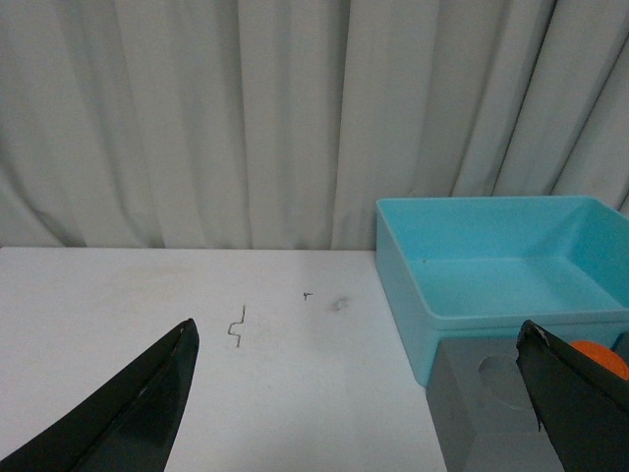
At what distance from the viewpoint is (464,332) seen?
13.35 inches

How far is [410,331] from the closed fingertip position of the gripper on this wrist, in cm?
32.5

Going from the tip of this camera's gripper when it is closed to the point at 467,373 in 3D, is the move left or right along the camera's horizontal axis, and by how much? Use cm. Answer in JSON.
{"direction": "right", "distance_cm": 11.3}

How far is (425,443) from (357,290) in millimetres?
219

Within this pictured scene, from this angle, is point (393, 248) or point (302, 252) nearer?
point (393, 248)

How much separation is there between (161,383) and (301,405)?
32.4 cm

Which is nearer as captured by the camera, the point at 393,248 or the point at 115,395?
the point at 115,395

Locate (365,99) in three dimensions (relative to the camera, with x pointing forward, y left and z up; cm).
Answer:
(45.8, -6.0, 16.6)

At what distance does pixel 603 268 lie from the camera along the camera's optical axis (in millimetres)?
531

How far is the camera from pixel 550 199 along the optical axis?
0.546m

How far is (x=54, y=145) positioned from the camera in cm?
49.2

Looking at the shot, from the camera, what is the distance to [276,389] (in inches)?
15.43

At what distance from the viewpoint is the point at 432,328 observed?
1.117 ft

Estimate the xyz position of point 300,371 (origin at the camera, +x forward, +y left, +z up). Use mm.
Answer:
(411, 14, -136)

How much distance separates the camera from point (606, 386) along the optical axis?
7.5 centimetres

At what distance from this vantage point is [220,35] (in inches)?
17.29

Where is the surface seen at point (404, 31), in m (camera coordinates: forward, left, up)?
(0.421, -0.098, 0.227)

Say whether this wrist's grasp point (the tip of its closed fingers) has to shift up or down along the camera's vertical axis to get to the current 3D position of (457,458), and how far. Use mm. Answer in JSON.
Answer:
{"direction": "down", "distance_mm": 149}

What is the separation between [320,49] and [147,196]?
1.018ft

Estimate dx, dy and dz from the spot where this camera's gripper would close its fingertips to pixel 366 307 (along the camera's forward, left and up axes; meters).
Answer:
(0.396, -0.057, -0.062)

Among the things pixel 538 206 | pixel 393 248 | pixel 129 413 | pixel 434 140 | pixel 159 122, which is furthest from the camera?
pixel 538 206

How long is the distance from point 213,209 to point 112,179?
0.459 feet

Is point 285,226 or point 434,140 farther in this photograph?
point 285,226

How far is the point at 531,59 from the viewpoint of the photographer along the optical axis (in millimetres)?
455

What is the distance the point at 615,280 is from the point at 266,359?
0.465 m

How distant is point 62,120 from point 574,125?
0.639 meters

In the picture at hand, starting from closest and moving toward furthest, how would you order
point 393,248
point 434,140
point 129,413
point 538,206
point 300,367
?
1. point 129,413
2. point 300,367
3. point 393,248
4. point 434,140
5. point 538,206
